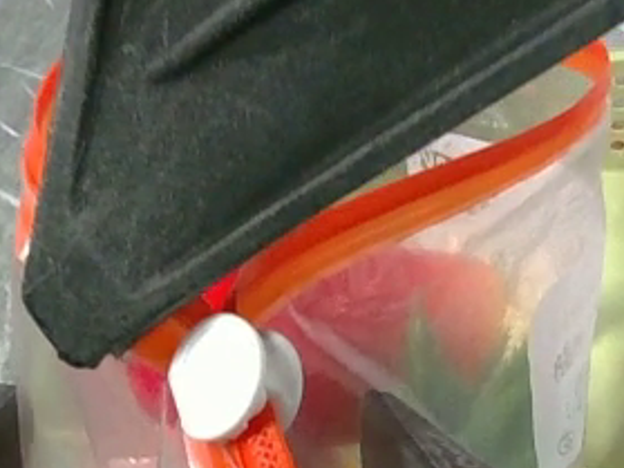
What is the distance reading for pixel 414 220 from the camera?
0.13 m

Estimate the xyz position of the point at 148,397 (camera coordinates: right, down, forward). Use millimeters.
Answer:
(-24, 24, 125)

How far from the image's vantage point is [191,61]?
0.335 feet

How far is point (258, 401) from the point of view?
10.4 centimetres

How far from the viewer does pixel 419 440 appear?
0.411 feet

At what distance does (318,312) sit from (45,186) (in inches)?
2.21

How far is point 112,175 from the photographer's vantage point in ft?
0.34

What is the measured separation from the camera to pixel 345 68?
102 mm

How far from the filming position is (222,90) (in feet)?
0.34

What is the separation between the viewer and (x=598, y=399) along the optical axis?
420 mm

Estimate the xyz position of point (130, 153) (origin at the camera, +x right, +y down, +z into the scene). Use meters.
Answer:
(-0.022, -0.009, 0.104)

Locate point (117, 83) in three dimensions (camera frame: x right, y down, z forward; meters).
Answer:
(-0.023, -0.017, 0.103)

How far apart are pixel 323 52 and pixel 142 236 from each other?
0.098 ft

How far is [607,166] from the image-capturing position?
1.602ft

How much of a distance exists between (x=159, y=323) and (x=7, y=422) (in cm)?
4.0
